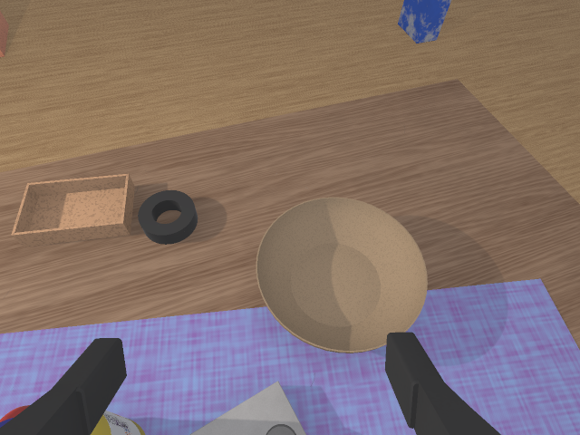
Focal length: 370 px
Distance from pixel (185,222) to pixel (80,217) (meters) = 0.12
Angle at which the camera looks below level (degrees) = 55
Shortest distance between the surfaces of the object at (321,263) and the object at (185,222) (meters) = 0.09
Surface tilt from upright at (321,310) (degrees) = 90
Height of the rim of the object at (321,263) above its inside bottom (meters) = 0.04
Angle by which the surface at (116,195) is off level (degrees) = 0
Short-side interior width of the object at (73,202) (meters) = 0.06
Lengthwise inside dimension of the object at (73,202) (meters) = 0.10
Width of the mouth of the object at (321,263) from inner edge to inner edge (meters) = 0.16
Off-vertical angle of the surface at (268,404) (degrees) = 90
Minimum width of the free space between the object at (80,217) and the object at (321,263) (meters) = 0.15
